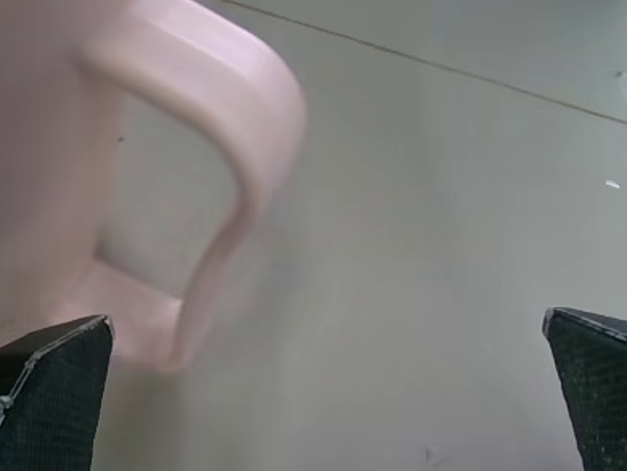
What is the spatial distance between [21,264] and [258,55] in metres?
0.05

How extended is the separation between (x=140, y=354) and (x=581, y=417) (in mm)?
85

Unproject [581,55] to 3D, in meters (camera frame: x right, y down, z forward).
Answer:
(0.117, -0.079, 0.291)

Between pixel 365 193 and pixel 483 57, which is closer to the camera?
pixel 365 193

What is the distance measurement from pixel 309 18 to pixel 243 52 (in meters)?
0.15

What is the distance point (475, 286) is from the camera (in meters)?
0.18

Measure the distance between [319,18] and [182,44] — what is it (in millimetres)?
157

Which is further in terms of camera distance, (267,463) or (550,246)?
(550,246)

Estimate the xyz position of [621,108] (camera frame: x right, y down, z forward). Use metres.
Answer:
(0.127, -0.052, 0.274)

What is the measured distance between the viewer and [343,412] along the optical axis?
0.14m

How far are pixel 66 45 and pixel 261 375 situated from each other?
87mm

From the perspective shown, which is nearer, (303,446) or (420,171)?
(303,446)

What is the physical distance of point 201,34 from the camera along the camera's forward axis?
3.51 inches

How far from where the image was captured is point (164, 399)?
0.13 metres

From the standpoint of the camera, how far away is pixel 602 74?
0.939ft

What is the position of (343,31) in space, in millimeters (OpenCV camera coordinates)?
(10, -73, 234)

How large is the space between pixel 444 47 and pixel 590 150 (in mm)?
67

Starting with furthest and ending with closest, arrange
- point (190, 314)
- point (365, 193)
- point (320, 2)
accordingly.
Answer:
point (320, 2), point (365, 193), point (190, 314)

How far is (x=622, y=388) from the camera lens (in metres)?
0.08

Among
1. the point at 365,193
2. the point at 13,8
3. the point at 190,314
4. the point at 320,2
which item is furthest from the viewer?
the point at 320,2

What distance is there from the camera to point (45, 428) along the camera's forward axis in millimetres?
71

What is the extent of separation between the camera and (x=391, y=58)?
235mm

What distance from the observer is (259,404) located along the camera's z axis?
136 millimetres
